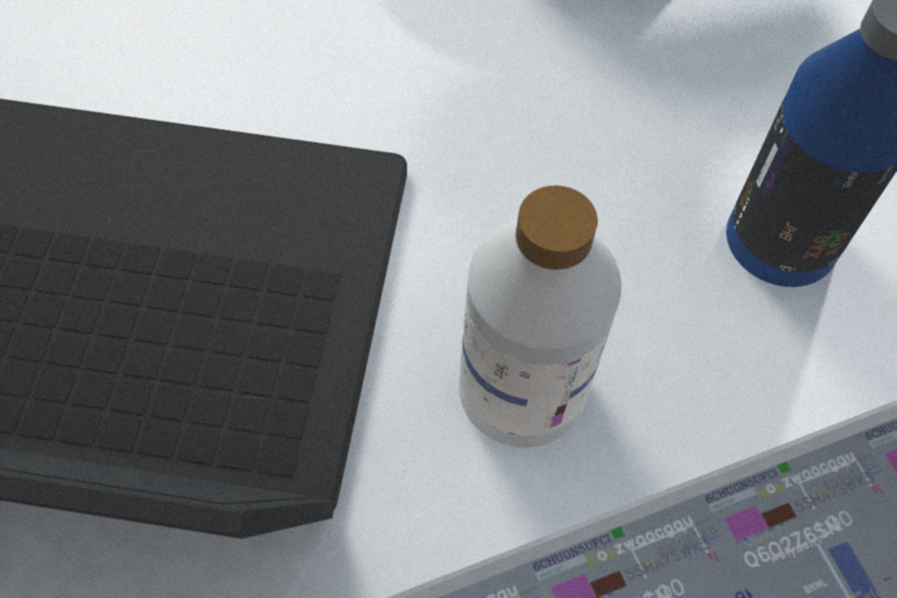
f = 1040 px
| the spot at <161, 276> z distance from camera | 53.2 cm |
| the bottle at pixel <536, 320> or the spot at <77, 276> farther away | the spot at <77, 276> |
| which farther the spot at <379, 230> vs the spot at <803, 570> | the spot at <803, 570> |
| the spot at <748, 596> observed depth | 110.7 cm |
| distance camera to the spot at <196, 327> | 51.7 cm |
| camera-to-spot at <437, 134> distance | 59.8 cm |
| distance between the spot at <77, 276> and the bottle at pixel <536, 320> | 25.6 cm |
